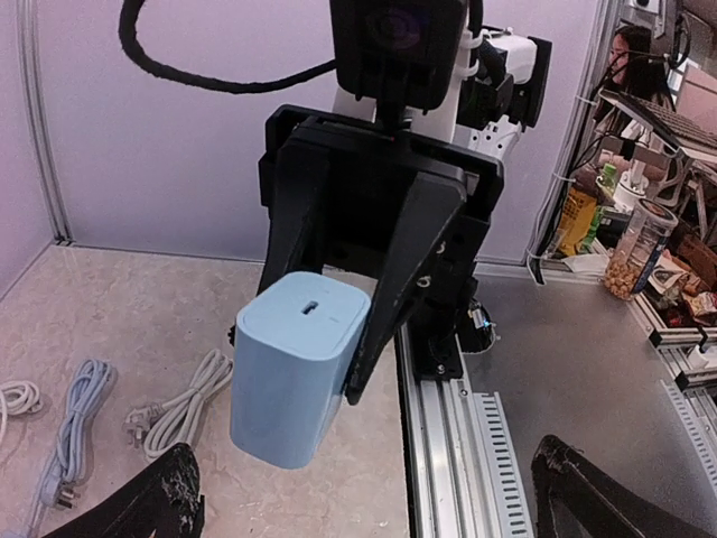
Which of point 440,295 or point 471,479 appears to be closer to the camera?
point 471,479

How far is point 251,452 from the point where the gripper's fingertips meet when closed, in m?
0.033

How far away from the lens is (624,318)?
67.4 cm

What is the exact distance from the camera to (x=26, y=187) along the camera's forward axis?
1.904 ft

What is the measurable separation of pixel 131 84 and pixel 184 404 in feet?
1.769

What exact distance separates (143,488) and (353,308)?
0.070 metres

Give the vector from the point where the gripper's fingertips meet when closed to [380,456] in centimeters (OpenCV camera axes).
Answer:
(2.2, 16.4, 32.7)

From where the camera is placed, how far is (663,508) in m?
0.347

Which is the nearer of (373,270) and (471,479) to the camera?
(373,270)

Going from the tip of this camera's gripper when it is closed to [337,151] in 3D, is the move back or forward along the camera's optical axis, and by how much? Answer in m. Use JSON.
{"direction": "forward", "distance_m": 0.046}

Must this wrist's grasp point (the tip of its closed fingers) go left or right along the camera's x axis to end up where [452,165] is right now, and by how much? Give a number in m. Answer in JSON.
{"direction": "right", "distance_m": 0.033}

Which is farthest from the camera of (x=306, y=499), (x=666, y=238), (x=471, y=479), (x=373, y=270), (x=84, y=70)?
(x=666, y=238)

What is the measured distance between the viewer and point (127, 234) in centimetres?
74.0

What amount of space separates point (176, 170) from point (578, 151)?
0.734m

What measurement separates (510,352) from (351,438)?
289 millimetres

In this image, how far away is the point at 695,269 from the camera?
220.1 cm

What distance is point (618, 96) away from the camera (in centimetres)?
50.7

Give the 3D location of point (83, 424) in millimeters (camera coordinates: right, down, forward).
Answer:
(-332, 185, 370)

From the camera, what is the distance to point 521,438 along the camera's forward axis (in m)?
0.450

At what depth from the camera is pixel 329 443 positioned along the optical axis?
0.428 m

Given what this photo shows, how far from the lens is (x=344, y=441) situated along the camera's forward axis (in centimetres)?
43.3

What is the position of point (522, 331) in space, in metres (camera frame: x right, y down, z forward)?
(0.272, 0.103, 0.620)

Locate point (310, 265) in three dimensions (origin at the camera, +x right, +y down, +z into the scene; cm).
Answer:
(-1.8, -0.2, 14.6)

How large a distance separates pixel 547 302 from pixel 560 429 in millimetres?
290

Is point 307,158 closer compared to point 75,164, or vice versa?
point 307,158

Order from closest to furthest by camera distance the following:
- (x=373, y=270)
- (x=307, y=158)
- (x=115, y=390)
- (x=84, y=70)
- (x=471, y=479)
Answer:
(x=307, y=158) < (x=373, y=270) < (x=471, y=479) < (x=115, y=390) < (x=84, y=70)

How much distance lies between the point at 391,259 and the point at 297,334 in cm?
4.4
